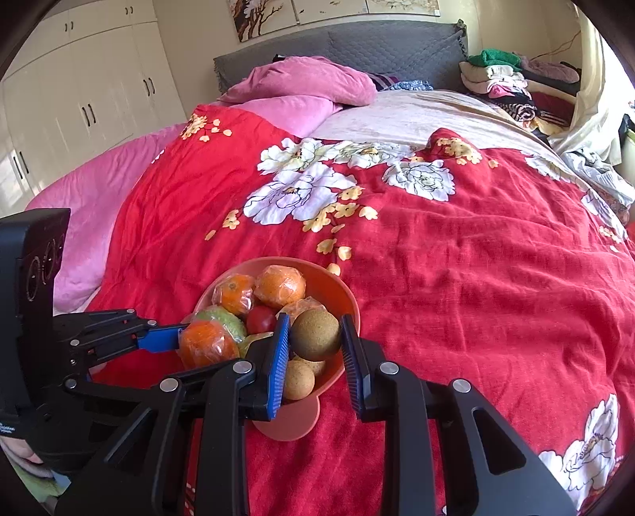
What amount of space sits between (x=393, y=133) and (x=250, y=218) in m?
0.439

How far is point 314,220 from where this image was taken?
0.270 metres

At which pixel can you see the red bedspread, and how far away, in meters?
(476, 278), 0.168 meters

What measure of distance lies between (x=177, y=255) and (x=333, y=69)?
0.872 m

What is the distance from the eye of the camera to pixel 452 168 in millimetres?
292

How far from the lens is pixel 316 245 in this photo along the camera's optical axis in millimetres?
249

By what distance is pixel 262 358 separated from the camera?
0.087 metres

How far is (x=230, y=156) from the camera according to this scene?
397 mm

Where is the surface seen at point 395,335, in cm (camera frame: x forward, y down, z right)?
(16.2, 5.3, 5.8)

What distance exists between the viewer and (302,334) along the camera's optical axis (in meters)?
0.108

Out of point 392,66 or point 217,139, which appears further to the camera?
point 392,66

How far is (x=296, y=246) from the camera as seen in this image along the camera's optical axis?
0.835ft

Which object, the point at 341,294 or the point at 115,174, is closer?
the point at 341,294

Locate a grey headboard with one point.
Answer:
[377,44]

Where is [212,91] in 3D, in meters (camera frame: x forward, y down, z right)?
(1.882, -1.740, -1.051)

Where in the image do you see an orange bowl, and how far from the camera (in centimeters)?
[337,292], 18.5 centimeters

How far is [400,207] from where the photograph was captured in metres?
0.258

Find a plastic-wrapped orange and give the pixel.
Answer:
(206, 343)

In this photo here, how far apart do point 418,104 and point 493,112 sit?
33.5 centimetres

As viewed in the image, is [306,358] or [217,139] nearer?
[306,358]

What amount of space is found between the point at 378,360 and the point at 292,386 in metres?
0.070

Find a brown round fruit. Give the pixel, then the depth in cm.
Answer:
(316, 335), 10.5 cm
